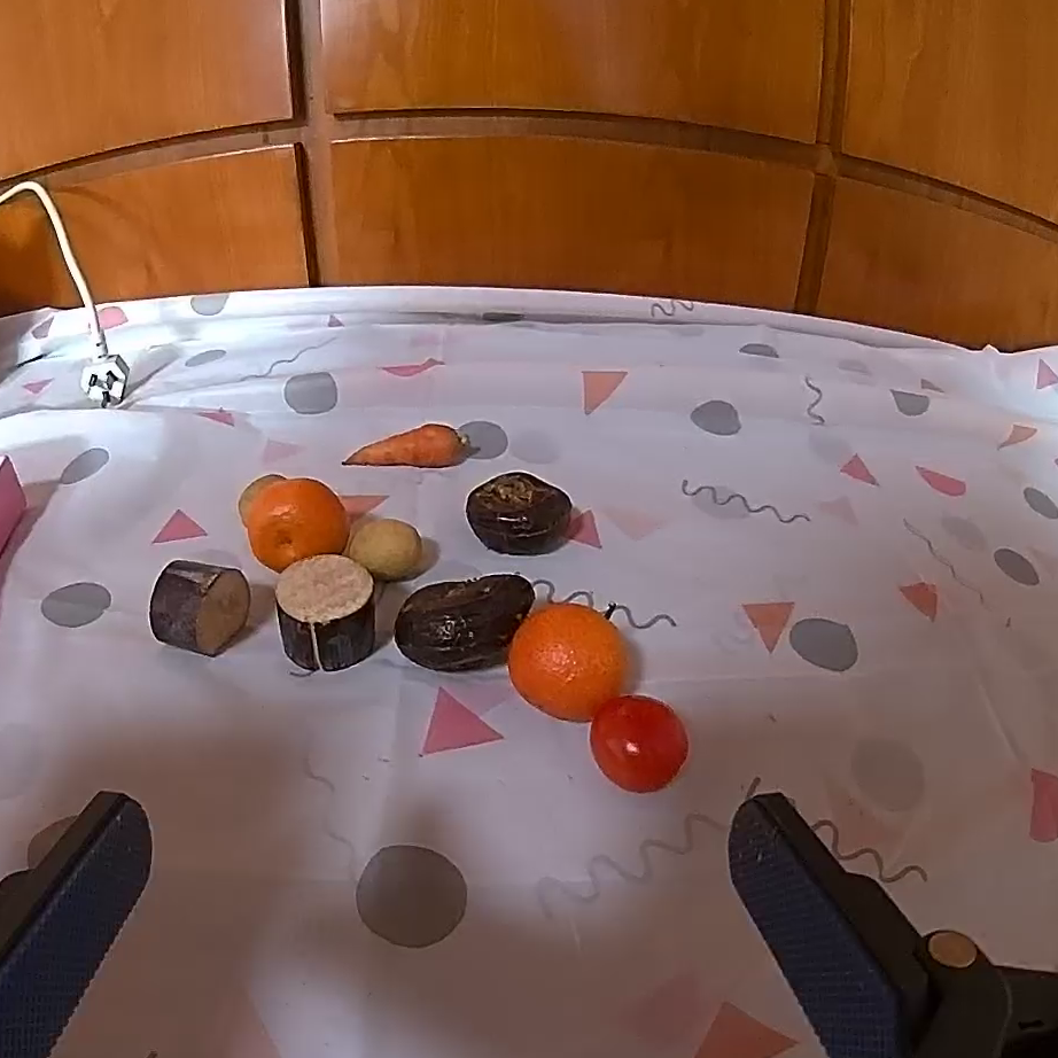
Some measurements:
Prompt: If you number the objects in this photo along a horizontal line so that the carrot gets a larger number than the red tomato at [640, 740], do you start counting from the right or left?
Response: right

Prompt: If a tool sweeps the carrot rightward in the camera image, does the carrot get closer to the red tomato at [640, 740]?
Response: yes

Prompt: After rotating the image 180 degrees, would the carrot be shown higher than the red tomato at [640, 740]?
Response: no

